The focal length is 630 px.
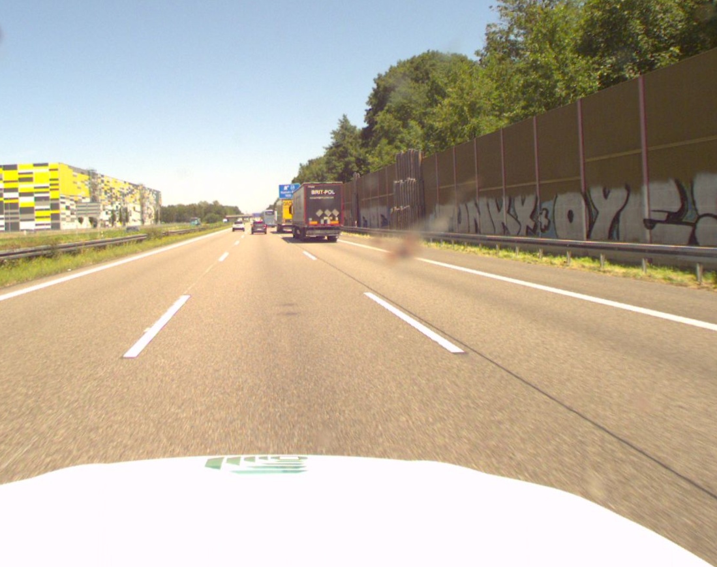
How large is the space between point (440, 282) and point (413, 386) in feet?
31.8

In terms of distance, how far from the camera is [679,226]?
69.8ft

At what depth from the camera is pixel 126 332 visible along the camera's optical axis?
853cm

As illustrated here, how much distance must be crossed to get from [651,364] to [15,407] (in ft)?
20.0

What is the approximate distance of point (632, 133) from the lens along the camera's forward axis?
75.8ft

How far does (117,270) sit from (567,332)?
15.1 metres

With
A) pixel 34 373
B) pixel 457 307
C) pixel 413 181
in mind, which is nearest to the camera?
pixel 34 373

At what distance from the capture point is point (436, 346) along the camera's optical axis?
7.92m

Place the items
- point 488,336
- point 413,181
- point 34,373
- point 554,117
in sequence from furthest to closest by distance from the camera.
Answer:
1. point 413,181
2. point 554,117
3. point 488,336
4. point 34,373

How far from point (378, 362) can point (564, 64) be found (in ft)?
93.2

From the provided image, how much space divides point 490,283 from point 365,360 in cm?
895

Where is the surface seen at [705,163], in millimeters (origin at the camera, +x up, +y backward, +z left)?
(3491, -19879, -9667)

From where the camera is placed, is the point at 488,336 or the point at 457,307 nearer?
the point at 488,336

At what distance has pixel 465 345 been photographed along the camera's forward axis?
8.06m

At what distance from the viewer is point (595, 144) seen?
25.4 metres

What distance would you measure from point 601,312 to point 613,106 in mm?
15816

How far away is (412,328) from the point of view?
909cm

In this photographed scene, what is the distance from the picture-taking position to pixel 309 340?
8.16 meters

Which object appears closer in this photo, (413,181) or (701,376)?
(701,376)

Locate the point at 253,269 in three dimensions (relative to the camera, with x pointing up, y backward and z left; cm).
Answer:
(44, -2012, 347)

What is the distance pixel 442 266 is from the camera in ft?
68.2

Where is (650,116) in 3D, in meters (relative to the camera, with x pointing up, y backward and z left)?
(5.41, -22.05, -9.21)

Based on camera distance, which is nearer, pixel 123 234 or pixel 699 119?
pixel 699 119
